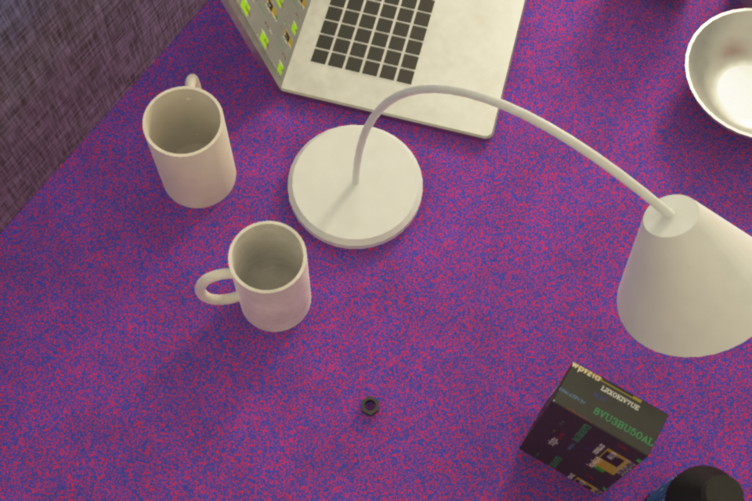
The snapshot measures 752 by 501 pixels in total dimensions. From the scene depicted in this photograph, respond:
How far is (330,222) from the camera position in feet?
3.414

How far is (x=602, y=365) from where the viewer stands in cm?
100.7

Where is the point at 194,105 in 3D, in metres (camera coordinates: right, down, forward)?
(-0.177, -0.142, 1.017)

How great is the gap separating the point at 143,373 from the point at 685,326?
0.508 meters

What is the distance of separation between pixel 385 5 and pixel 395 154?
18.9cm

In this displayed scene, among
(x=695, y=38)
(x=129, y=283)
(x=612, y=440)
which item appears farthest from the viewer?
(x=695, y=38)

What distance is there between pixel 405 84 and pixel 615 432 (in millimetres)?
467

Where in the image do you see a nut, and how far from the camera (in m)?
(374, 401), 0.982 m

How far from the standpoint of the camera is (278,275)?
1033 millimetres

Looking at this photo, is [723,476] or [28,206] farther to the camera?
[28,206]

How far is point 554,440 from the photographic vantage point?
2.928ft

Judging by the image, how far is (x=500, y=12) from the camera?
115.0 centimetres

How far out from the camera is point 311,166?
106.5cm

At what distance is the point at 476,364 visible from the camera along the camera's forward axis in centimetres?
100.5

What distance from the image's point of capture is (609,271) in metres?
1.046

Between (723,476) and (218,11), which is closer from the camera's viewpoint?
(723,476)

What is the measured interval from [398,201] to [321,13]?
0.245 metres

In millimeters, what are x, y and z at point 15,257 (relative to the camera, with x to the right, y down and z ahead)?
(-359, 7, 1039)
